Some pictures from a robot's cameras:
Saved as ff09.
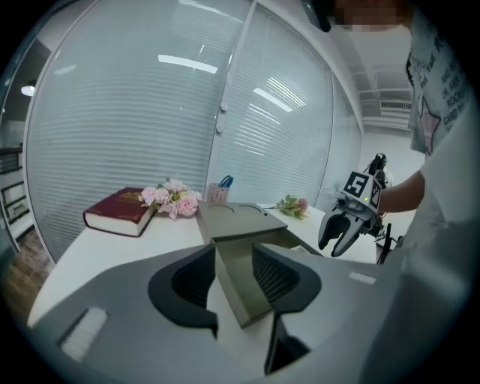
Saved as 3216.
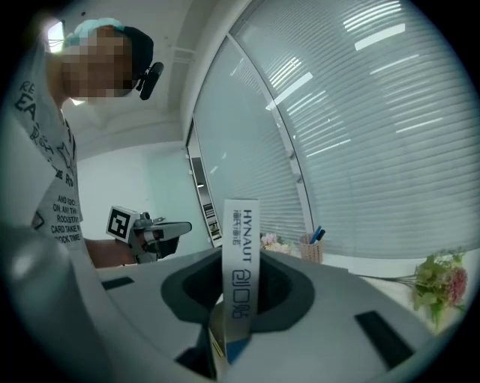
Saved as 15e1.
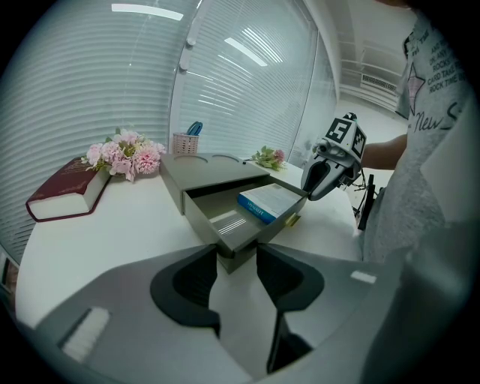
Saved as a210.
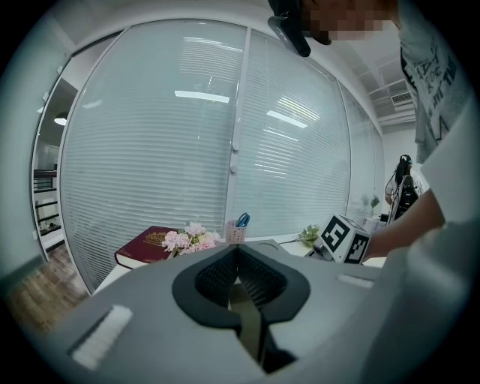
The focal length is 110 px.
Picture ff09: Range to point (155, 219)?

11.2 inches

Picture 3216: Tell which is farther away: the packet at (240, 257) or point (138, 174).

Point (138, 174)

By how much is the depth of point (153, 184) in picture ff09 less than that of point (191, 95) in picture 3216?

35.2 inches

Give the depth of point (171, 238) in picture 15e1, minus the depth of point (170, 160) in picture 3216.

-74.1 inches

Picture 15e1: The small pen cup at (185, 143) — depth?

12.2 inches

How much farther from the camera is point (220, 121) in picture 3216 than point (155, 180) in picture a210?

16.2 inches

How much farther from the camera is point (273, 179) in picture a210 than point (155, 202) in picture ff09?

13.3 inches

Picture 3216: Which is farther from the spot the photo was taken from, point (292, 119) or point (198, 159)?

Point (198, 159)

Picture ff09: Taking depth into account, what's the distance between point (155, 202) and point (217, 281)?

9.3 inches

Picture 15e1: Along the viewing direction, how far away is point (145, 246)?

4.4 inches

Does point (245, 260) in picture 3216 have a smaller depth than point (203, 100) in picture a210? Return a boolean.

True

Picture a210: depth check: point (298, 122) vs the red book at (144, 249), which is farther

Point (298, 122)

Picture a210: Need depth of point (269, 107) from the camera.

21.6 inches

